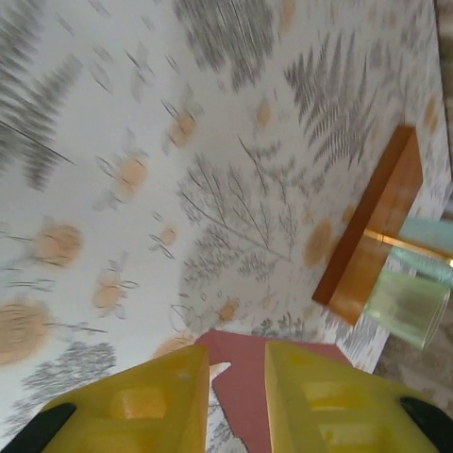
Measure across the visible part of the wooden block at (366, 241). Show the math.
Physical span ~ 21.1 cm
Edges: (333, 312), (416, 136)
Apparent span = sqrt((416 - 333)**2 + (312 - 136)**2) = 195 px
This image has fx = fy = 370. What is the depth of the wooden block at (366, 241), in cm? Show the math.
Depth = focal length * physical span / apparent span = 370 * 21.1 / 195 = 40.0 cm
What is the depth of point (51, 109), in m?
0.13
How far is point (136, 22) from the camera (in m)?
0.14
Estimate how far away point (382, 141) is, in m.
0.38
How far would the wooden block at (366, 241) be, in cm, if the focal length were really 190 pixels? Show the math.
Depth = focal length * physical span / apparent span = 190 * 21.1 / 195 = 20.6 cm
